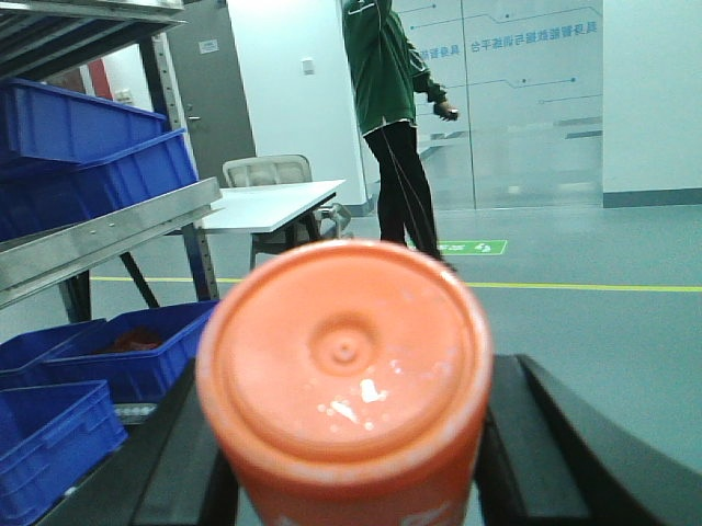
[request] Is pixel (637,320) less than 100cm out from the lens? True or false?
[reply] false
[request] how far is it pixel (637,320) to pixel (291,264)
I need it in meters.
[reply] 2.910m
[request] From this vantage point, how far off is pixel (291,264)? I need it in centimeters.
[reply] 9.2cm
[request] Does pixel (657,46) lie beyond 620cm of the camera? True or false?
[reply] false
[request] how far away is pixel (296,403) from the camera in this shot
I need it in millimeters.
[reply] 77mm
